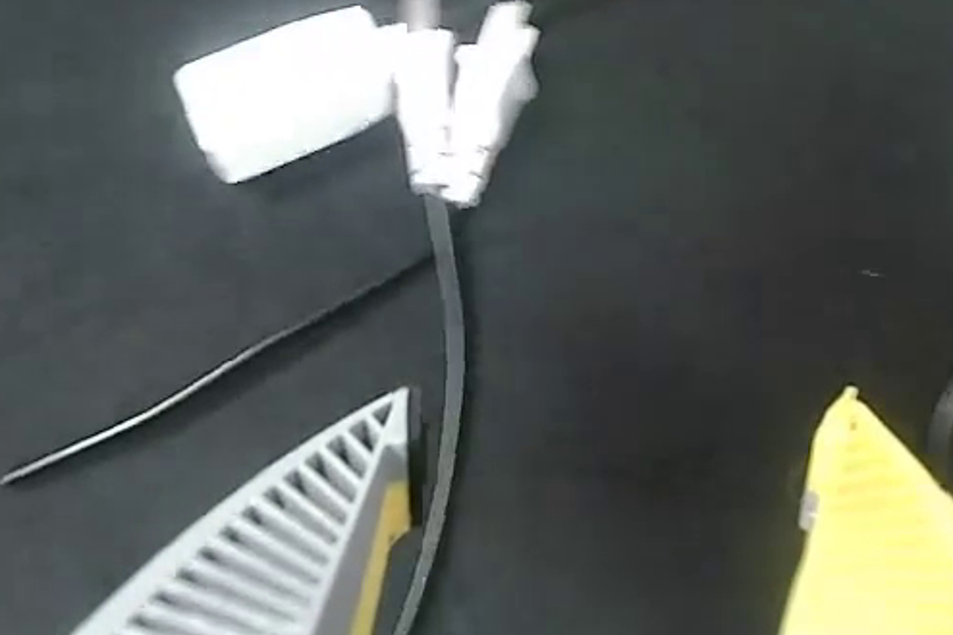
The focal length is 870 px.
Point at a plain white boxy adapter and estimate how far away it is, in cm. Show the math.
Location: (272, 99)
Edge pixels: (194, 131), (390, 50)
Size in the image = √((390 - 194)² + (131 - 50)²) = 212 px
Actual size ≈ 5.3 cm
Depth = focal length × actual size / size in the image = 870 × 5.3 / 212 = 21.8 cm
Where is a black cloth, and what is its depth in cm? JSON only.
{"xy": [735, 220], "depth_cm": 21.1}
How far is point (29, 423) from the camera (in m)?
0.210
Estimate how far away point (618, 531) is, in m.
0.189
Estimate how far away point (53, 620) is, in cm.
19.3
